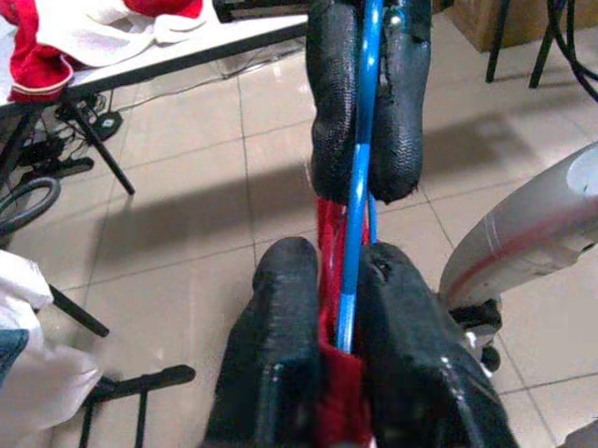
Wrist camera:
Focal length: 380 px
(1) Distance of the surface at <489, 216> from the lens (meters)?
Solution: About 0.467 m
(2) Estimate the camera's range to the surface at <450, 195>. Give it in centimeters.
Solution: About 107.5 cm
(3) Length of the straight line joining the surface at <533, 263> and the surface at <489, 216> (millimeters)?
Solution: About 75 mm
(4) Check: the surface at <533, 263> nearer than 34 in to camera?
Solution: Yes
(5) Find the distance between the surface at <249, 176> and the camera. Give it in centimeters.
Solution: About 120.6 cm
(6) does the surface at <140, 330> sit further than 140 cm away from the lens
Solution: No
